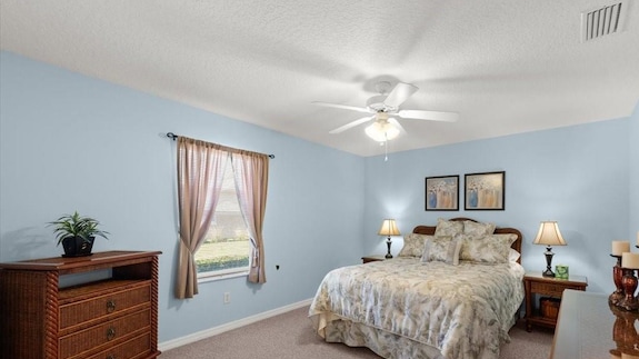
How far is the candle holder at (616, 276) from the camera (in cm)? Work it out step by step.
Edge pixels: (618, 255), (616, 305)
Real size ≈ 29.2 cm
Apparent size = √((618 − 616)² + (305 − 255)²) = 50 px
Focal length ≈ 310 px
Distance from the camera = focal length × real size / apparent size = 310 × 29.2 / 50 = 181.0 cm
